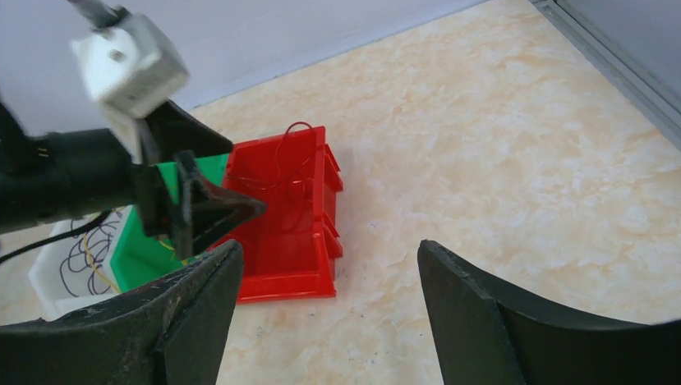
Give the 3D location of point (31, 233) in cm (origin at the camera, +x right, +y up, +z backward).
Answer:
(-51.9, -6.9, -59.0)

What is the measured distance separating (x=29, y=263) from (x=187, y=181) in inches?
20.22

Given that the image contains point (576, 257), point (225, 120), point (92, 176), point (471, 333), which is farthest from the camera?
point (225, 120)

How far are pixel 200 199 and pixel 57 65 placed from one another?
56.1 cm

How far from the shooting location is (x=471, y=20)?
1.825 feet

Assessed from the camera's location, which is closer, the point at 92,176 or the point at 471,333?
the point at 471,333

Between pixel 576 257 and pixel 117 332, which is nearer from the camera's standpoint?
pixel 117 332

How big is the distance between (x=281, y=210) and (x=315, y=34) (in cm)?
33.9

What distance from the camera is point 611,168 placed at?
0.353m

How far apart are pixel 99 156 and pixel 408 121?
1.162 ft

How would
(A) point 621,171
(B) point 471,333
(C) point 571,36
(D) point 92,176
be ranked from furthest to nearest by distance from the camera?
(C) point 571,36 → (A) point 621,171 → (D) point 92,176 → (B) point 471,333

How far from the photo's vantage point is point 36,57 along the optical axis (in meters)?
0.582

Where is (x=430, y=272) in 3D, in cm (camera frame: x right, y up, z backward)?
(3.3, -3.0, -13.2)

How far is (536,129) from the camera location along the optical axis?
40.7 centimetres

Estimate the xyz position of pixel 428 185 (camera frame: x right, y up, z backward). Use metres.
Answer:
(0.101, 0.008, -0.408)

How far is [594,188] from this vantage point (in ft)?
1.138

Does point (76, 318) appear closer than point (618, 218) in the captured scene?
Yes

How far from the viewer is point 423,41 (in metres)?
0.563

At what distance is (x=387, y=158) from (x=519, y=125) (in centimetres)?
16.0

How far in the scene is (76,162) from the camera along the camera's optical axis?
22.2cm

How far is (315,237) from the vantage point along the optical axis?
323mm

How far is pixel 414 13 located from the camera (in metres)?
0.602

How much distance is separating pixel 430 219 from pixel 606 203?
0.542 ft
